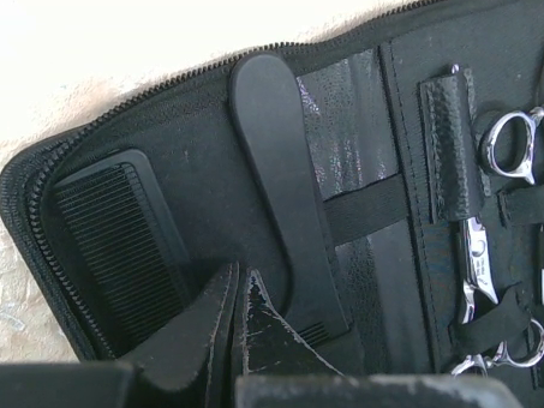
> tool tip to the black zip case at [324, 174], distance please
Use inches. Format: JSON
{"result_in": 1.8}
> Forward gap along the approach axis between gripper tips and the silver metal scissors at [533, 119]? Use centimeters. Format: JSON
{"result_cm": 5.9}
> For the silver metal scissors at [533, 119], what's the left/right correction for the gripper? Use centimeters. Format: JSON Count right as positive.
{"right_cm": 11.1}
